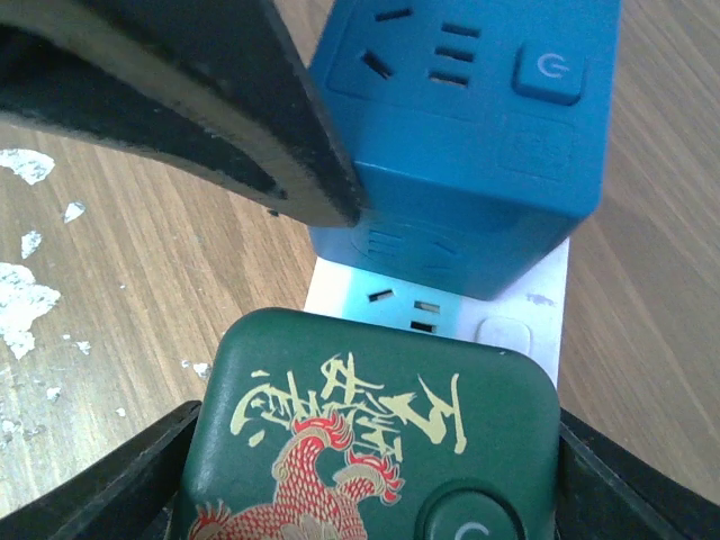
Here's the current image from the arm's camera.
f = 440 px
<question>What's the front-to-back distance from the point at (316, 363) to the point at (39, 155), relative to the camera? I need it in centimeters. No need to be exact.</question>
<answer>11 cm</answer>
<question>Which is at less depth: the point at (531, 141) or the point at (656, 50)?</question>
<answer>the point at (531, 141)</answer>
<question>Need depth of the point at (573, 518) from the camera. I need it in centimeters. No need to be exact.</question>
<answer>7 cm</answer>
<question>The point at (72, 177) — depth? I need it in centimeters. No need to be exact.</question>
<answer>17 cm</answer>
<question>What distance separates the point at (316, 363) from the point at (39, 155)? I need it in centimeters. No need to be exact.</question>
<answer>18 cm</answer>
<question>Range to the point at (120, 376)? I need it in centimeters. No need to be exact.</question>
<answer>15 cm</answer>
